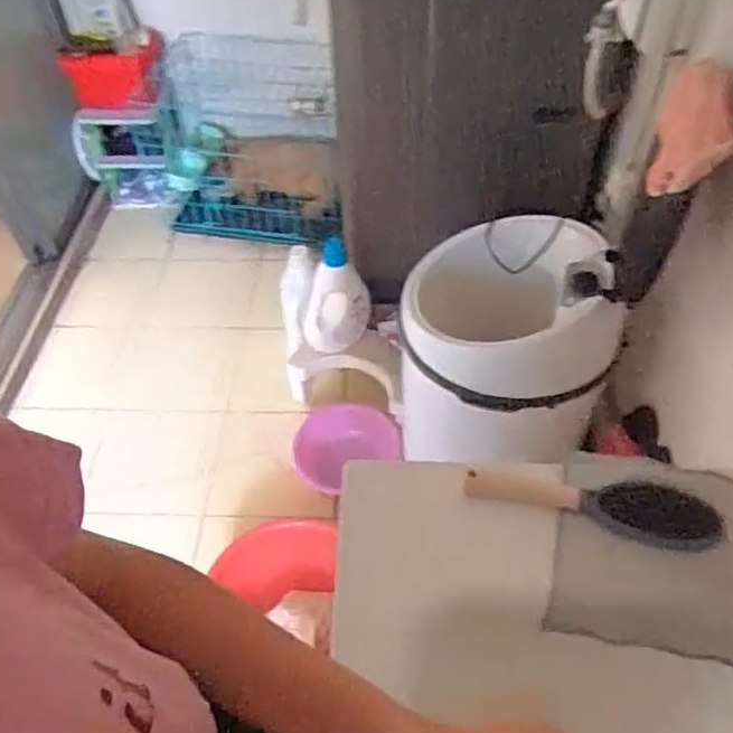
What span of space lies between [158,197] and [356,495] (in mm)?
1758

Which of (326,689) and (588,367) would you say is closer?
(326,689)

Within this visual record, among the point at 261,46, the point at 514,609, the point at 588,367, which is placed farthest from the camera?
the point at 261,46

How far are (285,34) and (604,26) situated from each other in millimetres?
1096

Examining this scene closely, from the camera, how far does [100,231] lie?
217.3cm

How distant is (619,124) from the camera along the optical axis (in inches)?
53.01

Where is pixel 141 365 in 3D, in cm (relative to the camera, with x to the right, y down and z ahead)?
(-66.3, -0.3, 203.1)

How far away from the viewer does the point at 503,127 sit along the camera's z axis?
1.693m

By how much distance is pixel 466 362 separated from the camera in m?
1.151

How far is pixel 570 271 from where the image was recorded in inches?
46.21

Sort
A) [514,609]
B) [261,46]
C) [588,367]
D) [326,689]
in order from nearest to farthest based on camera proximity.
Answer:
[326,689]
[514,609]
[588,367]
[261,46]

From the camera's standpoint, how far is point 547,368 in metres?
1.118

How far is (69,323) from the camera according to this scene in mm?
2051

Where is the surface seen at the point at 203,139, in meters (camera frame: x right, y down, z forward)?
(-0.504, -0.702, 2.128)

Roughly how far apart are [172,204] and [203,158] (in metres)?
0.193

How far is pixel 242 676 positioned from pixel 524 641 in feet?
1.047

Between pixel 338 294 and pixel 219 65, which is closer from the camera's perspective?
pixel 338 294

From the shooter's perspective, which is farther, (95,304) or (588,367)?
(95,304)

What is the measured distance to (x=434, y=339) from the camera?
3.812 feet

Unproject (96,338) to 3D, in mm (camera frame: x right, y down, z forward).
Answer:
(-802, -83, 2050)

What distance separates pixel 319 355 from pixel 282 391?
0.303 m

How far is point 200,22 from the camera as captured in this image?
2.037m

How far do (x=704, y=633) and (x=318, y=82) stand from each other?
1.783m
